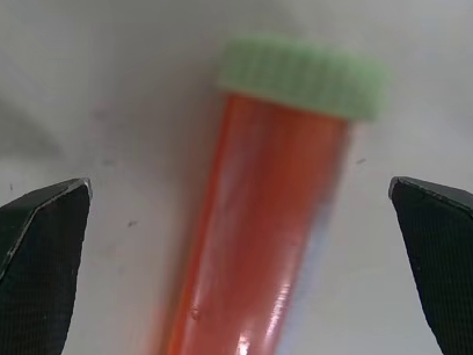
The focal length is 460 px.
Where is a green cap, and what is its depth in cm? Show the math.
Pixel: (334, 82)
Opposite edges: (223, 57), (383, 93)
Span in the image = √((383 - 223)² + (93 - 57)²) = 164 px
True span ≈ 4.1 cm
Depth = focal length × true span / span in the image = 460 × 4.1 / 164 = 11.5 cm
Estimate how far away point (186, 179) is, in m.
0.11
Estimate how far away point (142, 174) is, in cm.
11.1
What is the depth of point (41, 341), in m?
0.07
